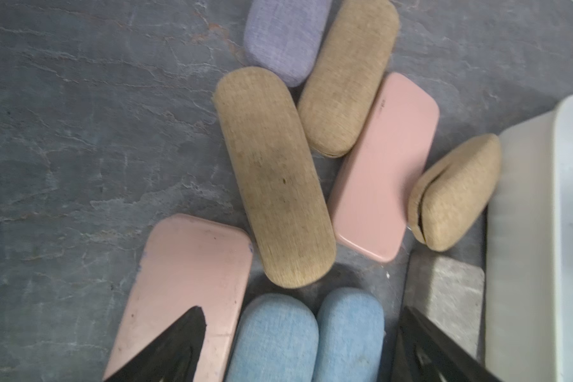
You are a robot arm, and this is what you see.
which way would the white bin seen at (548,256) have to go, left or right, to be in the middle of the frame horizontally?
left
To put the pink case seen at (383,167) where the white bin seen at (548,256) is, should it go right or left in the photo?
right
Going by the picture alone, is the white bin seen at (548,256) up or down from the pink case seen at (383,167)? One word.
down
